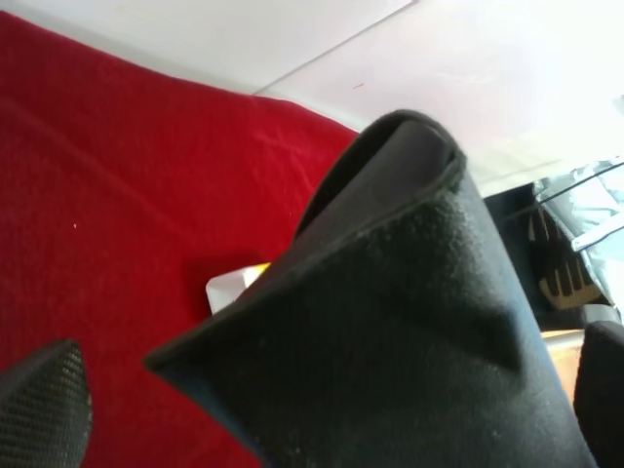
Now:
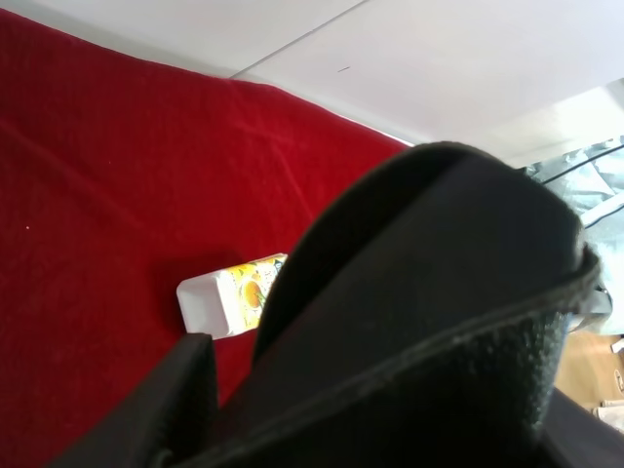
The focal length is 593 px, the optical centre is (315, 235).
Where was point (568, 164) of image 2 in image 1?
[576, 180]
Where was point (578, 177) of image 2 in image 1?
[585, 193]
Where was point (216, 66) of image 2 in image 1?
[240, 83]
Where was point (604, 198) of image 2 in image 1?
[611, 214]
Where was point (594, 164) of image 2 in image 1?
[601, 180]
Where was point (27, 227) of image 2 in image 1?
[75, 226]
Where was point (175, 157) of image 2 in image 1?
[204, 166]
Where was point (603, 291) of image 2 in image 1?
[611, 306]
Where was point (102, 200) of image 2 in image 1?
[140, 203]
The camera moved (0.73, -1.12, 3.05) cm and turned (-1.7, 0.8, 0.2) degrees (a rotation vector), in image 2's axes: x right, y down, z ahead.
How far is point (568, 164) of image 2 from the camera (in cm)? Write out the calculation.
Match in image 1: (576, 180)
Lens distortion: small
With the camera's turn undone = (576, 180) rotated by (1.7, -0.8, -0.2) degrees = (567, 162)
Parallax in y = 162 - 164 = -2 px, too small to triangulate
Depth by eye: about 183.3 cm
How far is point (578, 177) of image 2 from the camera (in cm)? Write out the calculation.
Match in image 1: (585, 193)
Lens distortion: small
With the camera's turn undone = (585, 193) rotated by (1.7, -0.8, -0.2) degrees = (576, 175)
Parallax in x = 576 - 578 = -2 px, too small to triangulate
Depth by eye: about 183.1 cm
